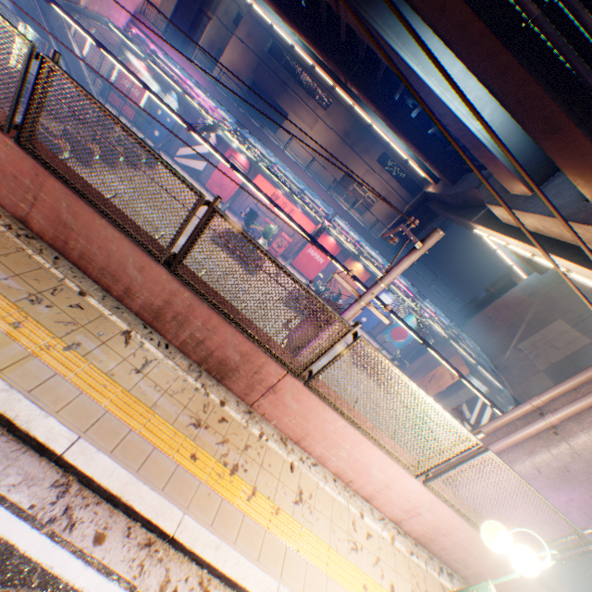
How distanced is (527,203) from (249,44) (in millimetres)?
43710

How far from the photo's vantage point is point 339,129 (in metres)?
41.4

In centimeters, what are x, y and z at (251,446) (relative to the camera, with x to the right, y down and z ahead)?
(-66, 222, 438)

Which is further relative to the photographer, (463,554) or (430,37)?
(430,37)

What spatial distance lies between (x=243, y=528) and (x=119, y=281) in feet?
12.1

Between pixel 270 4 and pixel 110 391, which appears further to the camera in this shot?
pixel 270 4

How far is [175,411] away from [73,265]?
8.80ft

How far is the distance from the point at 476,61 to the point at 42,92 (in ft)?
33.1

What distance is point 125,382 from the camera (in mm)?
3785

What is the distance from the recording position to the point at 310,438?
4.83 metres

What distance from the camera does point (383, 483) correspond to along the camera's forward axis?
16.0 feet

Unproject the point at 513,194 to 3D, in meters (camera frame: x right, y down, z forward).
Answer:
(10.10, -4.69, 13.72)

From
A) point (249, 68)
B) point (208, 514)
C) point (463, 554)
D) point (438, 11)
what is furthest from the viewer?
point (249, 68)

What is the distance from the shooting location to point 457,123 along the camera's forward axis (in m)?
12.5

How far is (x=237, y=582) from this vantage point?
3129mm

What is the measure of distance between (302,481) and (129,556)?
2442 mm

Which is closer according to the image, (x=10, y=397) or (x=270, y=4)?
(x=10, y=397)

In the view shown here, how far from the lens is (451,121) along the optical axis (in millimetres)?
12812

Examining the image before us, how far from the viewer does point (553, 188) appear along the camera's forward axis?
37.6 feet

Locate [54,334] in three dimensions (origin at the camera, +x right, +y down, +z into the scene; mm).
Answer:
(-2948, 468, 3607)

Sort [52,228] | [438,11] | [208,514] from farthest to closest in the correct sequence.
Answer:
[438,11] > [52,228] > [208,514]

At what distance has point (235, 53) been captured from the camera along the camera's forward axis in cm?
4041

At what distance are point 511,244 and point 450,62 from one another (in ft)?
28.9
